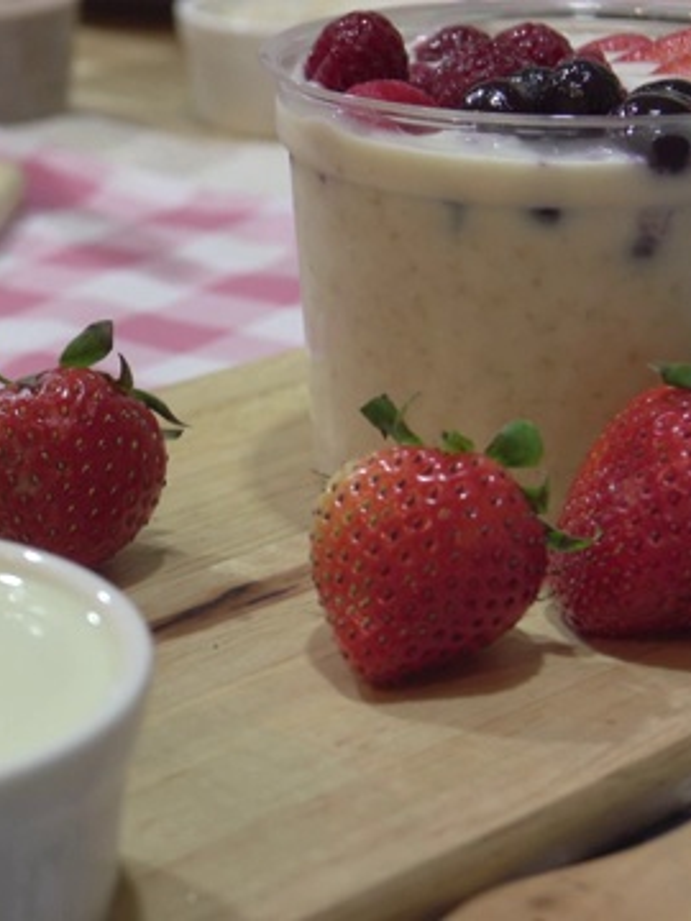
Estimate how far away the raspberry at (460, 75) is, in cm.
59.0
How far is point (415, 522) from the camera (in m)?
0.517
